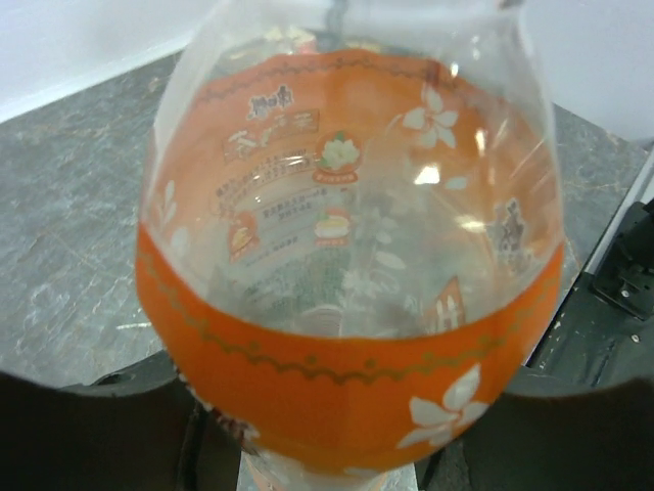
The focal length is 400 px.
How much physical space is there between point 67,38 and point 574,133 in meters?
0.800

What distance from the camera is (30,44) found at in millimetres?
541

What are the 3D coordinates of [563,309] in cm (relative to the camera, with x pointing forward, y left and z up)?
(46.6, -27.0, -7.3)

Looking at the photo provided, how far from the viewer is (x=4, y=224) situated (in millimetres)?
452

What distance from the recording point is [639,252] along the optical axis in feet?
1.597

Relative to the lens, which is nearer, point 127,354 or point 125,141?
point 127,354

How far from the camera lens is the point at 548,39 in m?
0.695

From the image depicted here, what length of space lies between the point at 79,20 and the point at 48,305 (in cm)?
42.4

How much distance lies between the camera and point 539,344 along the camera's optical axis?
0.436 meters

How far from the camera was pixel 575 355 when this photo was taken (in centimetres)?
43.3

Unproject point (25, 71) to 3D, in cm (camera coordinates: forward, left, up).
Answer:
(55.4, 43.0, 24.6)

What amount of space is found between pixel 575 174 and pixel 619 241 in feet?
0.461

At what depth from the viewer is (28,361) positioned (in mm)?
371

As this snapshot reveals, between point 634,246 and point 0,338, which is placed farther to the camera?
point 634,246

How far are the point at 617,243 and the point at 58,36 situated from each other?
815 millimetres

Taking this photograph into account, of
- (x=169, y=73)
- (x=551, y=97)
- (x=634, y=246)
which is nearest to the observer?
(x=634, y=246)

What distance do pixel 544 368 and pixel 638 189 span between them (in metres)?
0.372

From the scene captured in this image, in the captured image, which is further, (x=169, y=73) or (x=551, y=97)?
(x=551, y=97)

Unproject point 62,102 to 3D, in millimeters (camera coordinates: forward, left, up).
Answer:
(576, 393, 210)

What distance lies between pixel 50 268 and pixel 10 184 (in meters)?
0.145

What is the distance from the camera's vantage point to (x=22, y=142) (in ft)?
1.723

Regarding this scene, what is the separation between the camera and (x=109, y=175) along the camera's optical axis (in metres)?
0.509

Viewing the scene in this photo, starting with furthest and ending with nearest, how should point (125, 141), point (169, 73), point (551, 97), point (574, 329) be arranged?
1. point (551, 97)
2. point (169, 73)
3. point (125, 141)
4. point (574, 329)
